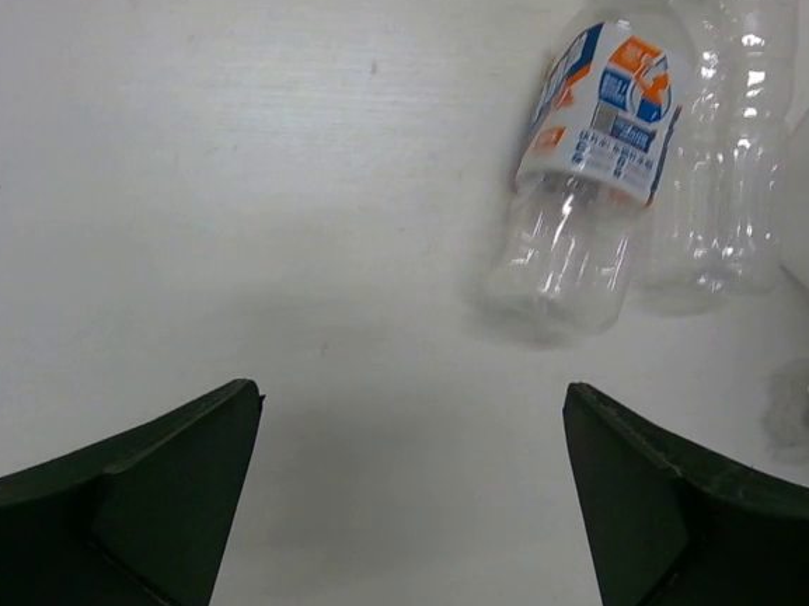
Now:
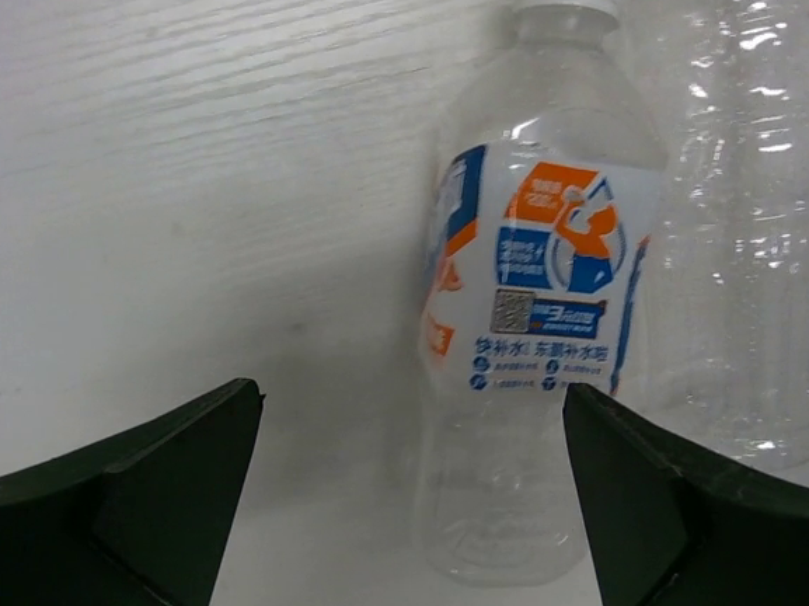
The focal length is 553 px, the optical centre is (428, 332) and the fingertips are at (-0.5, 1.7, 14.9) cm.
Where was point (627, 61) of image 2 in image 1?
[678, 13]
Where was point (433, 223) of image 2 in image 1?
[547, 89]
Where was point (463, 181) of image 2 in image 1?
[584, 44]
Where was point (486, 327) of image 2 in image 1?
[587, 124]
